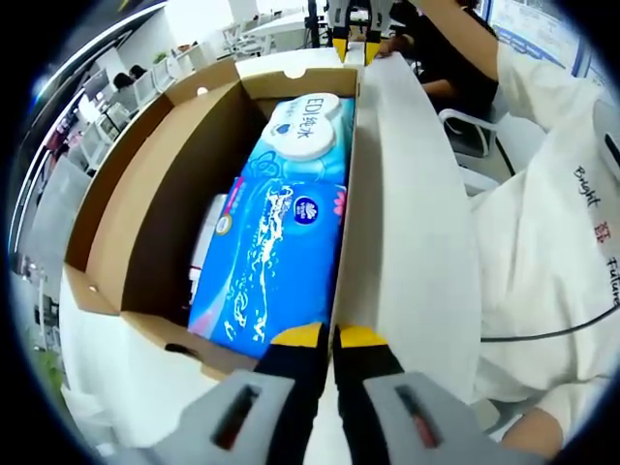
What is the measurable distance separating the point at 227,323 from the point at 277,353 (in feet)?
0.20

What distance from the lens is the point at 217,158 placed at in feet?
0.63

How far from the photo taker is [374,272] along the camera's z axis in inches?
7.03

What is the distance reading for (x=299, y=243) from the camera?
0.13m

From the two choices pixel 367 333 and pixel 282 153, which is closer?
pixel 367 333

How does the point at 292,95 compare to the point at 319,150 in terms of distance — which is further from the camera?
the point at 292,95

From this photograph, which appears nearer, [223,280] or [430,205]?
[223,280]

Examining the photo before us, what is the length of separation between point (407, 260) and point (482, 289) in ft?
0.31

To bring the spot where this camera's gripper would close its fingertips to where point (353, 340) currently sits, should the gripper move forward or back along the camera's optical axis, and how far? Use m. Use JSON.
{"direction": "back", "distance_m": 0.040}

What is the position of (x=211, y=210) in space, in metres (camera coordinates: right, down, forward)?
(-0.112, -0.025, 0.180)

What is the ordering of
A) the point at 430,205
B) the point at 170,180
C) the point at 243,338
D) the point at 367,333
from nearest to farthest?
the point at 367,333, the point at 243,338, the point at 170,180, the point at 430,205

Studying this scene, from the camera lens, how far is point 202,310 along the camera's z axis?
0.12 meters

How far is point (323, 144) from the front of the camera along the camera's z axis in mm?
160

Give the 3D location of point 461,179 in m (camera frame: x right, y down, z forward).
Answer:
(0.176, -0.071, 0.211)

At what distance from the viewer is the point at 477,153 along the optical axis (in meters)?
0.73

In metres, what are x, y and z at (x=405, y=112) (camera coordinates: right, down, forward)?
(0.131, -0.198, 0.268)

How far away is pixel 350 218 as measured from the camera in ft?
0.66

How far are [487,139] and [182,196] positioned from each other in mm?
1218

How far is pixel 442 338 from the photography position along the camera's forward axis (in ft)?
0.48

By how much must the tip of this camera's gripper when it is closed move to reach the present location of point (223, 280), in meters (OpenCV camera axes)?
(-0.066, -0.020, 0.000)

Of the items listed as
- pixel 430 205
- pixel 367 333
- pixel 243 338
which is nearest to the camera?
pixel 367 333

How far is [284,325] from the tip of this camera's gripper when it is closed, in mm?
24

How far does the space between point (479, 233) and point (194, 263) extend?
299 millimetres

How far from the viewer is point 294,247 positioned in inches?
5.15

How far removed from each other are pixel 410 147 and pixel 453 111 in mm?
555

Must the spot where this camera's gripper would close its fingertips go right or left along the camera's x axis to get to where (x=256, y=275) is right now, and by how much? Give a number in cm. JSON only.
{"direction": "left", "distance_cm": 4.1}

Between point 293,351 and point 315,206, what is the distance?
95 mm
